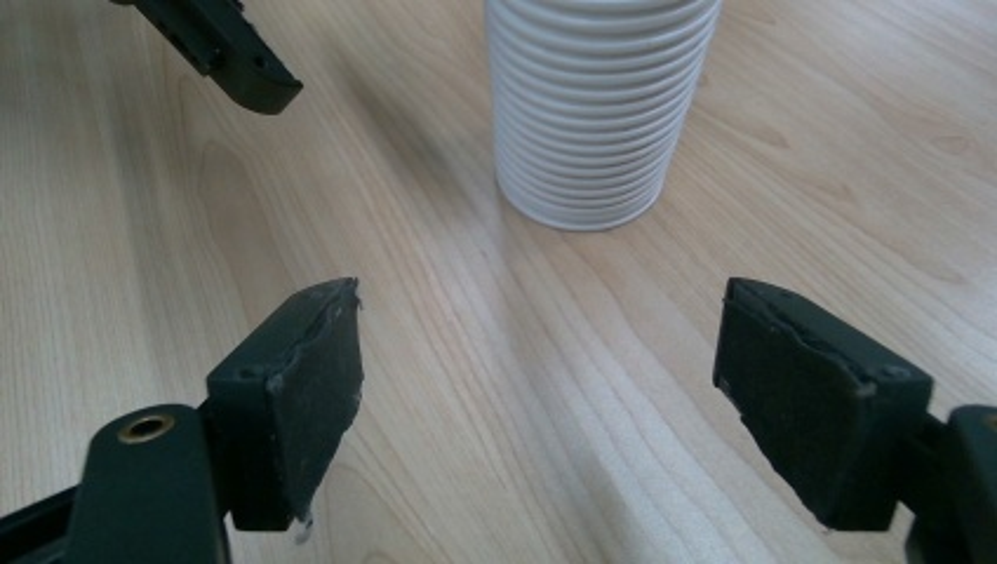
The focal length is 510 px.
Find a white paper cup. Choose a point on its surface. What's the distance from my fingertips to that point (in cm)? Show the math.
Where the fingertips would meet: at (537, 320), depth ≈ 11.2 cm
White paper cup: at (593, 59), depth ≈ 13.9 cm
Ahead = object depth - fingertip depth = 13.9 - 11.2 = 2.7 cm
Right of the fingertips ≈ 1.8 cm
Down from the fingertips ≈ -6.9 cm
Straight-line distance = sqrt(ahead^2 + right^2 + down^2) = sqrt(2.7^2 + 1.8^2 + (-6.9)^2) = 7.6 cm
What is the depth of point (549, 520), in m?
0.151
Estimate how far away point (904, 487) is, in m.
0.066
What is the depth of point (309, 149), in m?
0.239
